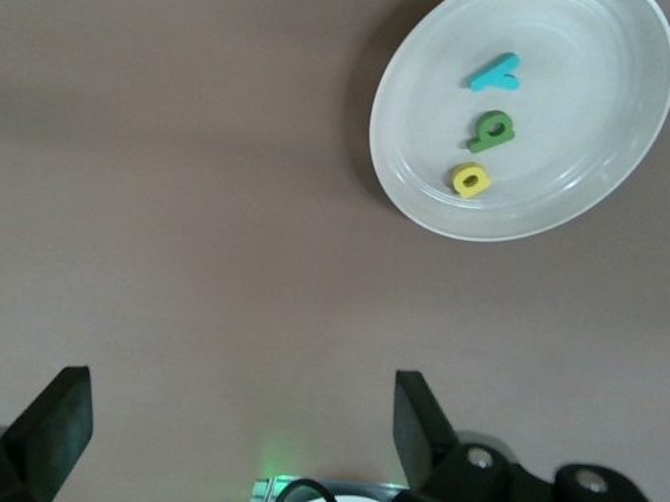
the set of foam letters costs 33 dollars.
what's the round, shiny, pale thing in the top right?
a plate
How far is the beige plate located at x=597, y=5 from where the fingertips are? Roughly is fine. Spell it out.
Three hundred eight millimetres.
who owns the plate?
can't tell from the photo
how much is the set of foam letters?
33 dollars
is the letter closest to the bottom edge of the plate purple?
no, that letter is yellow.
